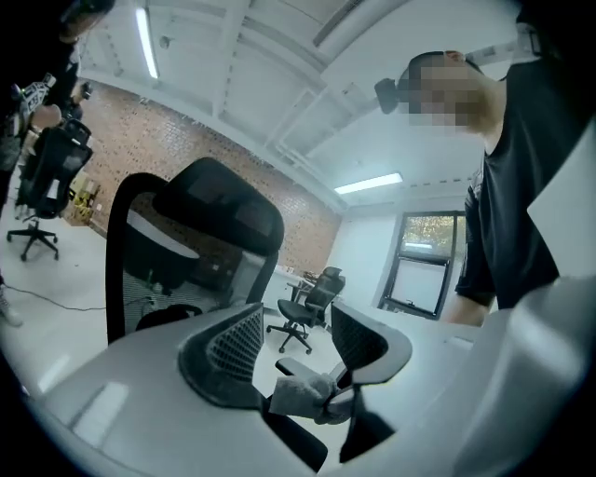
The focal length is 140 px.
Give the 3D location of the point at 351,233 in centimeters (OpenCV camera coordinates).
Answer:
(120.4, -10.0, 308.5)

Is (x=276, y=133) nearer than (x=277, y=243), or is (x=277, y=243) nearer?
(x=277, y=243)

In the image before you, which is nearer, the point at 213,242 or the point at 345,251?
the point at 213,242

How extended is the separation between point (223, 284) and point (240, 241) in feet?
0.451

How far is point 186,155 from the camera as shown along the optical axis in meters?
1.720

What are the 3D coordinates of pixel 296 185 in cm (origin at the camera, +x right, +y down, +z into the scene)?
(-4.2, -107.6, 280.8)

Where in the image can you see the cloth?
[303,391]

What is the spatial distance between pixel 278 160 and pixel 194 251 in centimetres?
267.4

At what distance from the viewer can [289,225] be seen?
2.788m

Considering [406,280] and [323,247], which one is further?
[323,247]

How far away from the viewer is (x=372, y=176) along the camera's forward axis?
7.495 feet

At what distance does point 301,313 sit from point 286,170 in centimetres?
249.1

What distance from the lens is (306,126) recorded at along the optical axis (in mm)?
1799

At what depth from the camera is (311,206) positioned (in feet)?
9.936

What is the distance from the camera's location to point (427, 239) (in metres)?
1.979

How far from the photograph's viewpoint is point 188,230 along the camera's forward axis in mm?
288

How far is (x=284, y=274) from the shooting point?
2279 mm

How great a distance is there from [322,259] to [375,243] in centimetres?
127.1
